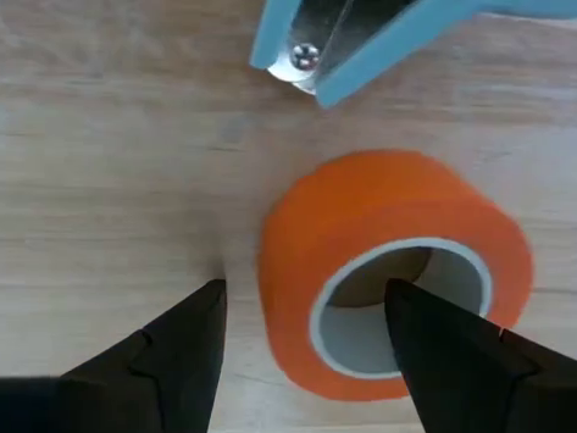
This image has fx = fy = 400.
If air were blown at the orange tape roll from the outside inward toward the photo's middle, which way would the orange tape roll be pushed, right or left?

Left.

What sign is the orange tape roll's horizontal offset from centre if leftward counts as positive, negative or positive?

Negative.

